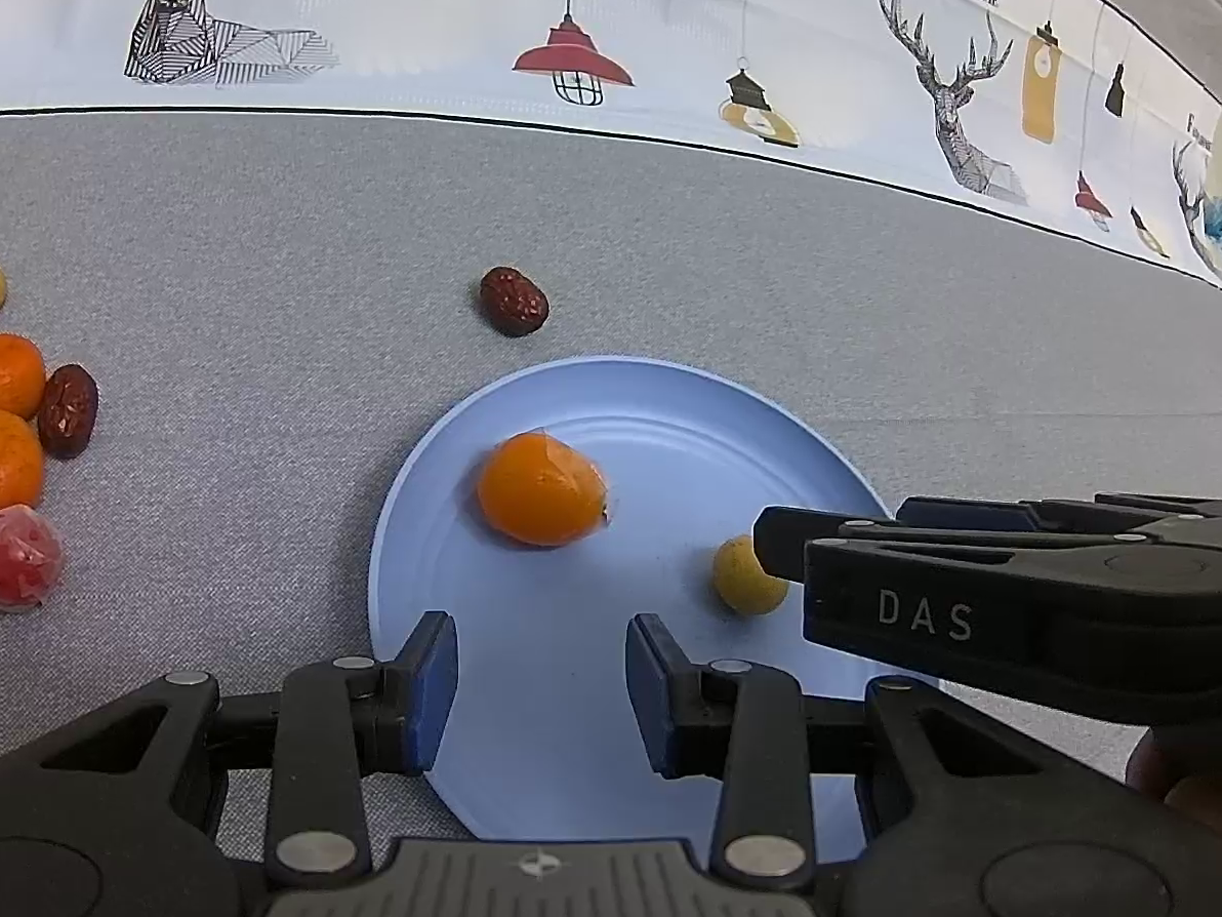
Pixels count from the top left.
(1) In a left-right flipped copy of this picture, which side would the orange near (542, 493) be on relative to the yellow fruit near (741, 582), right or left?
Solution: right
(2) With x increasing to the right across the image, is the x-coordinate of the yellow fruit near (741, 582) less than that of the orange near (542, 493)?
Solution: no
